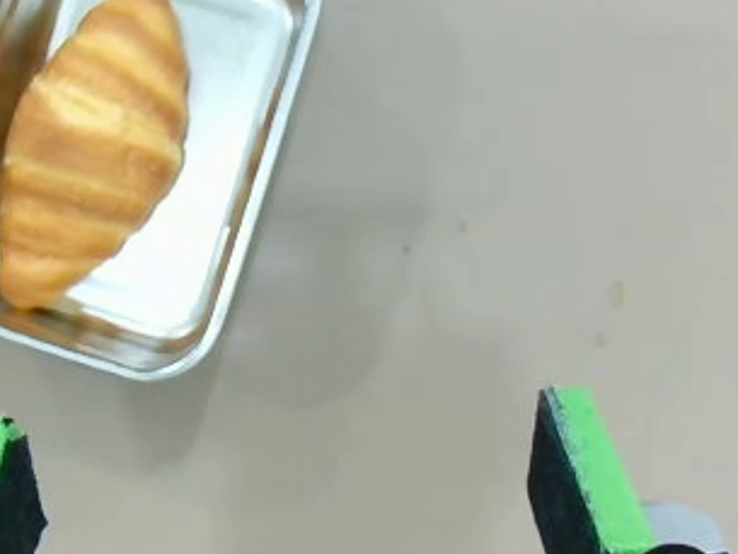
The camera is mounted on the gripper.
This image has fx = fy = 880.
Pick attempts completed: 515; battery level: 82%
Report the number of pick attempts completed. 515 pick attempts
From this vantage point, how far off is pixel (x=395, y=218)? Answer in centimeters. About 38.4 centimeters.
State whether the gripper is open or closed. open
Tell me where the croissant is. in the metal tray
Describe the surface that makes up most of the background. It is a plain, greyish-beige flat surface with a few small spots.
What's the 3D distance the croissant at pixel (x=90, y=141) to the desk at pixel (x=584, y=61)? Answer in centimeters. About 22.2 centimeters.
Order the croissant at pixel (x=90, y=141) and pixel (x=557, y=160) by distance to the camera: which is closest? The croissant at pixel (x=90, y=141).
Along the viewing direction, how far away is the desk at pixel (x=584, y=61)? Answer in centimeters. About 39.0 centimeters.
